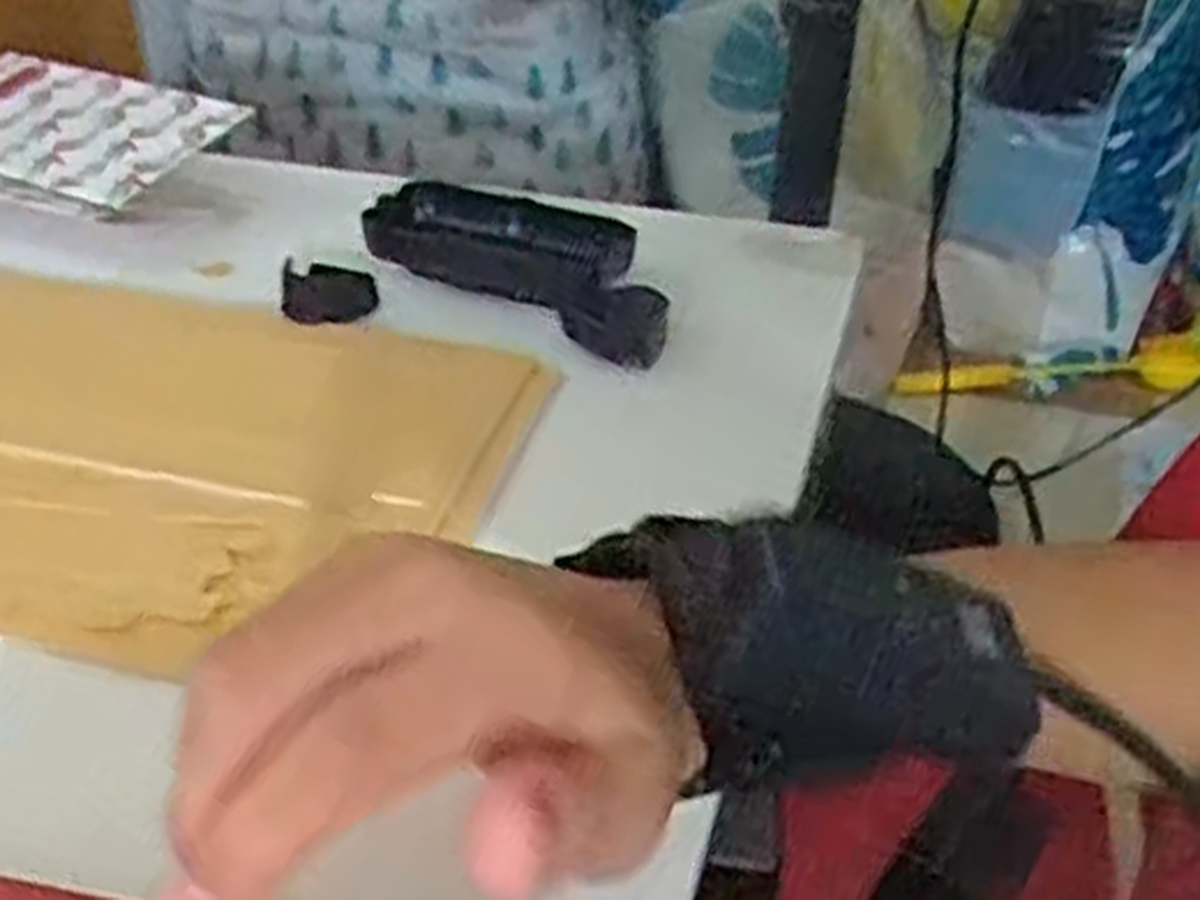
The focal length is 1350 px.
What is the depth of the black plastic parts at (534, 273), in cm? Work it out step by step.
Endpoints: (376, 197), (668, 329)
Real size: about 13.3 cm
Apparent size = sqrt((668 - 376)^2 + (329 - 197)^2) = 320 px
Depth = focal length * real size / apparent size = 1350 * 13.3 / 320 = 56.1 cm
